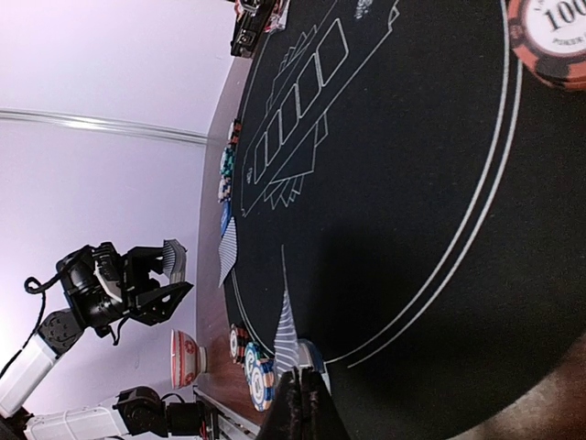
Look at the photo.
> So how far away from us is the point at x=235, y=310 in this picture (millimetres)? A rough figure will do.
Maybe 329 millimeters.
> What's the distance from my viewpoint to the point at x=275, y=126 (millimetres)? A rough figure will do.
I'd say 278 millimeters.
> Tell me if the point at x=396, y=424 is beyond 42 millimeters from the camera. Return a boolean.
true
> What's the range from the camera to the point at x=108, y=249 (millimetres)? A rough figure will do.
Estimated at 338 millimeters.
